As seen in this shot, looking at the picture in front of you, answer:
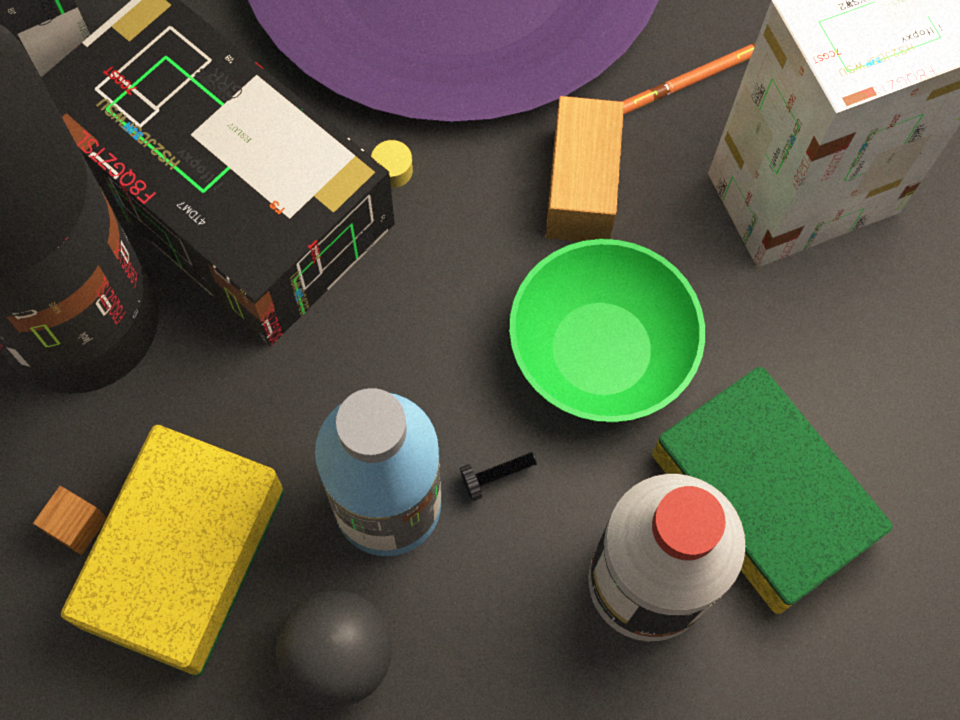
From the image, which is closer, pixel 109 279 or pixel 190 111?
pixel 109 279

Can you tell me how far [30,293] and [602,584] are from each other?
0.301 m

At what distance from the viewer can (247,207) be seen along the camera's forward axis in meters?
0.706

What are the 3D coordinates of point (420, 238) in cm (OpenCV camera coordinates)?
(-3.4, -6.9, 77.4)

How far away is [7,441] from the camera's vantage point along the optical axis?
28.71 inches

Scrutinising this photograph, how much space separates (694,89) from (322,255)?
0.254 meters

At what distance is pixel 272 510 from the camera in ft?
2.324

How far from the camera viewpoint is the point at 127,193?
2.337 feet

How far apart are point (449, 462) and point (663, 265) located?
0.157 meters

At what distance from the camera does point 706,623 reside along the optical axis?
701mm

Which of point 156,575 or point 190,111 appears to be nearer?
point 156,575

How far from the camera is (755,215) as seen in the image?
29.29 inches

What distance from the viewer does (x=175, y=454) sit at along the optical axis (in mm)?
687

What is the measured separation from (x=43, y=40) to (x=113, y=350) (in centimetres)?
19.8

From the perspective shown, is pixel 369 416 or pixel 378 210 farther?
pixel 378 210

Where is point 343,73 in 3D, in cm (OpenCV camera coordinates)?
(-8.0, -16.7, 78.9)

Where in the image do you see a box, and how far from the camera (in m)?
[220, 162], 0.715 m

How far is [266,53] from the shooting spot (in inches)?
32.07

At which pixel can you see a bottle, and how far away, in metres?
(380,471), 0.599 metres
